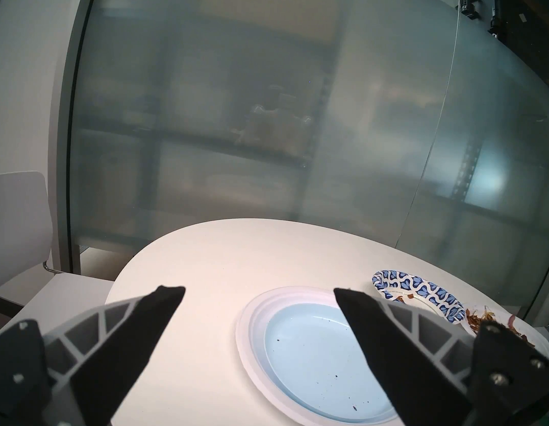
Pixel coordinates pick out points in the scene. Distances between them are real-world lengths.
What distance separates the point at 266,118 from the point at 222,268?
59.7 centimetres

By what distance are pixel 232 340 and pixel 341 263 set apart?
39.1 centimetres

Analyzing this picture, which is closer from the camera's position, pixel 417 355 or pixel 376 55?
pixel 417 355

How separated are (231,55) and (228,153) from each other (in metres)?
0.323

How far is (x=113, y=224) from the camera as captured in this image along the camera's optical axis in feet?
2.983

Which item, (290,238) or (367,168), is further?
(367,168)

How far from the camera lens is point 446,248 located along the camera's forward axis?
1.102 metres

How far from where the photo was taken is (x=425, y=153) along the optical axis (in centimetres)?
95.8

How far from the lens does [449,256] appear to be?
1117 mm

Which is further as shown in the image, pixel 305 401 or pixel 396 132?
pixel 396 132

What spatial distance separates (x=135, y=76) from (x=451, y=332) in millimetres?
1014

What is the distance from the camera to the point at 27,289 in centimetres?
88.7

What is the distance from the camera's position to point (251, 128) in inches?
34.25

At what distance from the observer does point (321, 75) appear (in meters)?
0.844

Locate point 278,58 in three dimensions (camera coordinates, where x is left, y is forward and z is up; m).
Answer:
(-0.016, 0.815, 0.522)

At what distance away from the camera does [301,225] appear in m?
0.865

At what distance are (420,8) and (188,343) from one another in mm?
1255

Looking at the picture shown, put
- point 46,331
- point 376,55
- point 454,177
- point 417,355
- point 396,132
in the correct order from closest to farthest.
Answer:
1. point 417,355
2. point 46,331
3. point 376,55
4. point 396,132
5. point 454,177

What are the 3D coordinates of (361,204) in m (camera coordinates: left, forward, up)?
(-0.348, 0.992, 0.036)

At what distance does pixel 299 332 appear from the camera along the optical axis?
32.9 centimetres

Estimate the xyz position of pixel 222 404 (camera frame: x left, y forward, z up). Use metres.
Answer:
(0.049, 0.211, -0.184)

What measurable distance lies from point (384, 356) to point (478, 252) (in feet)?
4.766

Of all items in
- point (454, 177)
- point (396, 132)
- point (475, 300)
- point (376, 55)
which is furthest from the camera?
point (454, 177)
